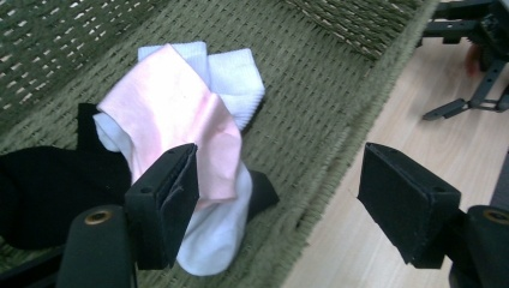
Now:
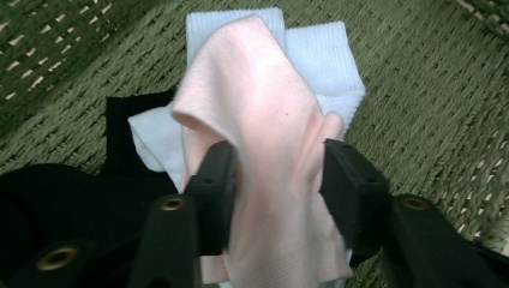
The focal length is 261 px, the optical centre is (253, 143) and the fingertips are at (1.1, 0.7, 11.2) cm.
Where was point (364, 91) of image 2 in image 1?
[263, 92]
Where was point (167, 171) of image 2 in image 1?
[121, 149]
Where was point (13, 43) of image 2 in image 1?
[13, 68]
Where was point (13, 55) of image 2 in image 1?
[12, 77]
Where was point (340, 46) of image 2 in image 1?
[248, 64]
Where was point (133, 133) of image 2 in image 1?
[97, 126]
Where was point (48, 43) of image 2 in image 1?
[37, 69]
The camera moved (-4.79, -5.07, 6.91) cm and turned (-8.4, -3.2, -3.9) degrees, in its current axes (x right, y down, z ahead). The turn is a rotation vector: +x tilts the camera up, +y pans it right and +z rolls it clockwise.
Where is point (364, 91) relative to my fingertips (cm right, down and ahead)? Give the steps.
In image 1: (263, 92)
Lens distortion: small
Corrected for the turn = (263, 92) rotated by (8.4, 3.2, 3.9) degrees = (283, 52)
Disparity in x = 283 − 364 = -81 px
Pixels from centre = 283 − 253 = 30 px
Depth = (focal length × move right − pixels from centre × move ahead) / disparity = (261 × (-4.79) − 30 × 6.91) / (-81) = (-1250.19 − 207.3) / (-81) = -1457.49 / (-81) = 18.0 cm
Right of the camera = (x − centre x) × depth / focal length = (364 − 253) × 18.0 / 261 = 7.7 cm
Down from the camera = (y − centre y) × depth / focal length = (91 − 143) × 18.0 / 261 = -3.6 cm
Offset = (right, down, depth) − fingertips = (7.7, -3.6, 18.0) − (1.1, 0.7, 11.2) = (6.6, -4.3, 6.8) cm
Would the fingertips close on that exact spot? no
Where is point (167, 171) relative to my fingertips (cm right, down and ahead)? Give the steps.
In image 1: (121, 149)
Lens distortion: small
Corrected for the turn = (121, 149) rotated by (8.4, 3.2, 3.9) degrees = (139, 103)
Disparity in y = 103 − 171 = -68 px
Pixels from centre = 103 − 143 = -40 px
Depth = (focal length × move down − pixels from centre × move ahead) / disparity = (261 × (-5.07) − (-40) × 6.91) / (-68) = (-1323.27 − (-276.4)) / (-68) = -1046.87 / (-68) = 15.4 cm
Right of the camera = (x − centre x) × depth / focal length = (167 − 253) × 15.4 / 261 = -5.1 cm
Down from the camera = (y − centre y) × depth / focal length = (171 − 143) × 15.4 / 261 = 1.7 cm
Offset = (right, down, depth) − fingertips = (-5.1, 1.7, 15.4) − (1.1, 0.7, 11.2) = (-6.2, 1.0, 4.2) cm
Would the fingertips close on that exact spot? no
